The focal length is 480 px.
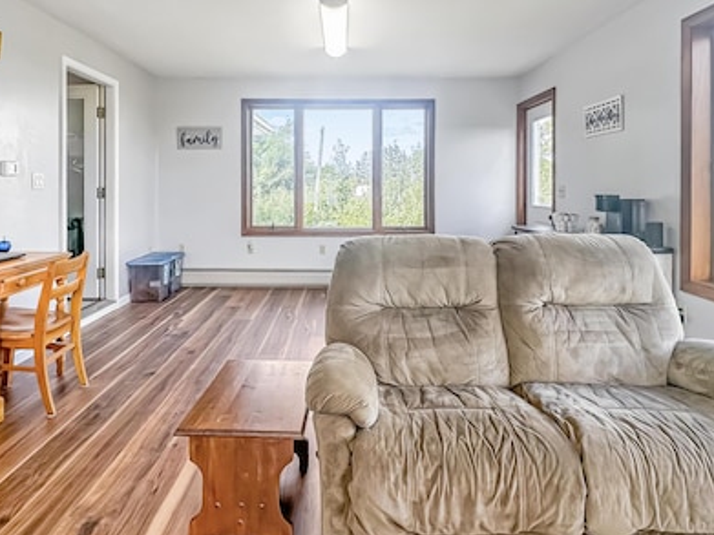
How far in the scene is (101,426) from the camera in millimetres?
2562

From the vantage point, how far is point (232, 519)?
173cm

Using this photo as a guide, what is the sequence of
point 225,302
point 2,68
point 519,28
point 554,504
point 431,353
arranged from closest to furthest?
point 554,504 → point 431,353 → point 2,68 → point 519,28 → point 225,302

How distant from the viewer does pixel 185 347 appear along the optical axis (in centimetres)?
374

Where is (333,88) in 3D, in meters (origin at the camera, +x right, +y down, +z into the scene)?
(-0.29, -2.16, 5.52)

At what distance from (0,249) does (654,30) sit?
14.5 ft

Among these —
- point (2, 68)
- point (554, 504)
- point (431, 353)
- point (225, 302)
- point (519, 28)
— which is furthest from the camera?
point (225, 302)

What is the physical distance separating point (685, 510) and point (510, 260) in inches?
38.9

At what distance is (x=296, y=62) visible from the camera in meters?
4.72

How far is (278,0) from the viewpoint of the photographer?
3.08 metres

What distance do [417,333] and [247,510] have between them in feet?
2.86

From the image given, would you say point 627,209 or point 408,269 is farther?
point 627,209

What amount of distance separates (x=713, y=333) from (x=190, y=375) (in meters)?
3.13

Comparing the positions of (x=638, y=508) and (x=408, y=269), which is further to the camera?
(x=408, y=269)

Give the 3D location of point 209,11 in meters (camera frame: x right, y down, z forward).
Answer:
(-1.09, -1.89, 3.30)

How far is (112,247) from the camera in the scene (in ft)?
15.2

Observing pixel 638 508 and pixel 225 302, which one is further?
pixel 225 302

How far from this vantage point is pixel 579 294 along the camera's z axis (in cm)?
211

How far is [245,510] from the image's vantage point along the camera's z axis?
5.64 feet

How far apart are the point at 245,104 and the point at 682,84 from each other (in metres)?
4.32

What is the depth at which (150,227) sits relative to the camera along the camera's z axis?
219 inches

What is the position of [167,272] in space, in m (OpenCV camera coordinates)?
(-2.04, 0.02, 5.14)

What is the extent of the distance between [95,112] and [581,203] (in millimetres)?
4582
